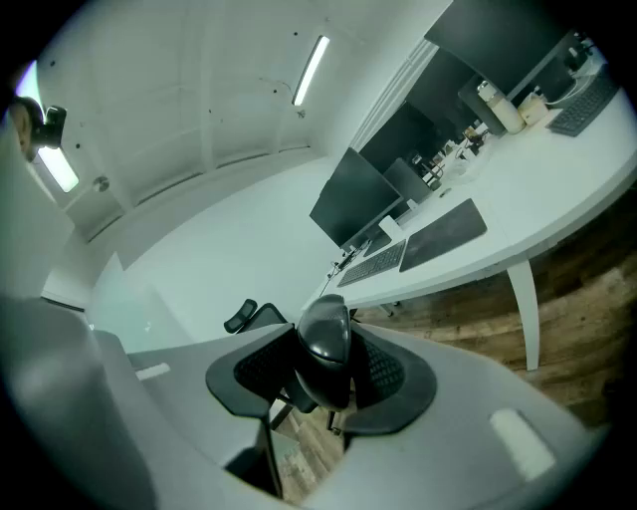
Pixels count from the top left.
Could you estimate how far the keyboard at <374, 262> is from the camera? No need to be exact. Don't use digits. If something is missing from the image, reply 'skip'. Two feet.
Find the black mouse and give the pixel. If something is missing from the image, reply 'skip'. <323, 349>
